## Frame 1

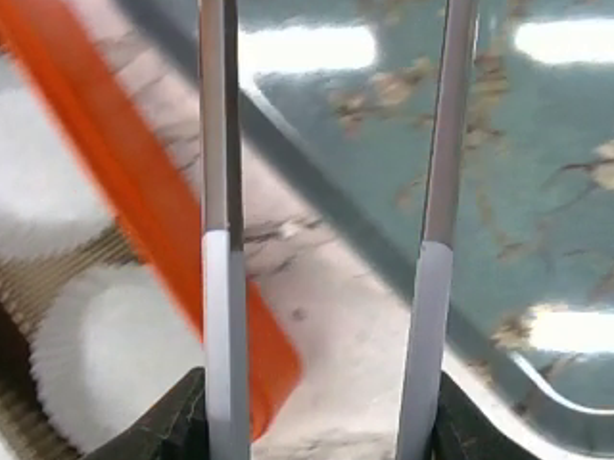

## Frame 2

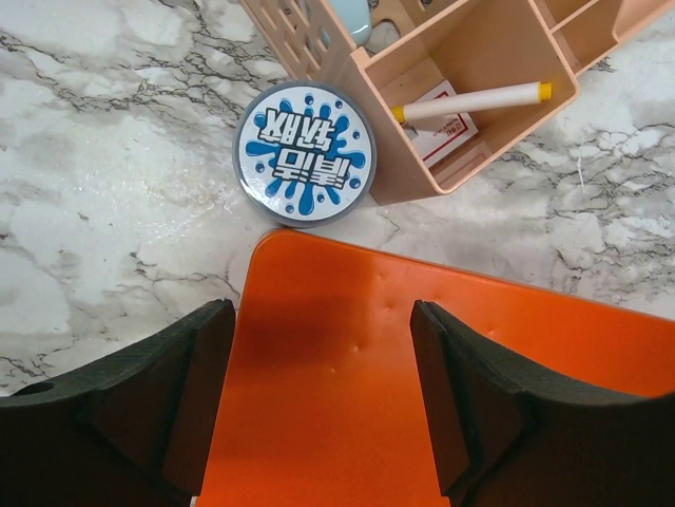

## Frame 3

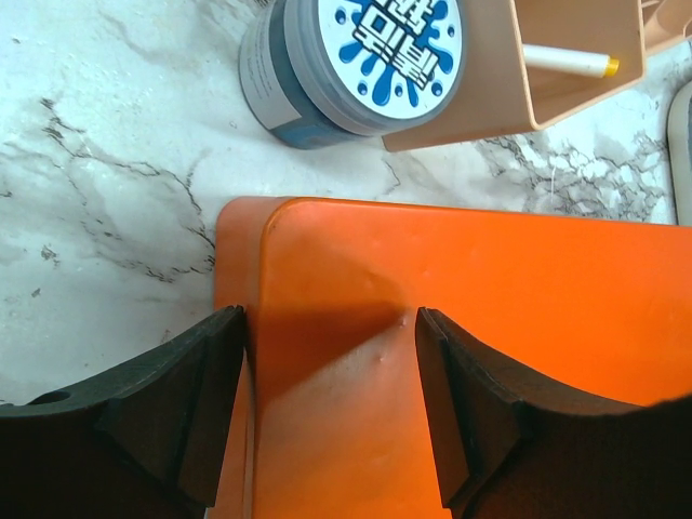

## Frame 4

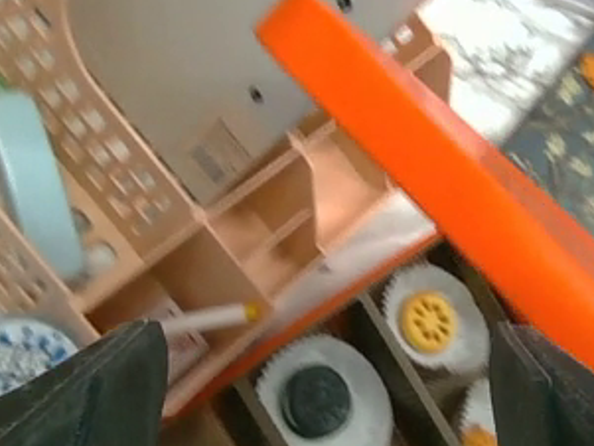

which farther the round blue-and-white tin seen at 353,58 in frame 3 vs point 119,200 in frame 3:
point 119,200 in frame 3
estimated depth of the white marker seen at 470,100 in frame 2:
8 inches
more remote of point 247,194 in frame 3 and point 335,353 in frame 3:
point 247,194 in frame 3
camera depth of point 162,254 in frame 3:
7 inches
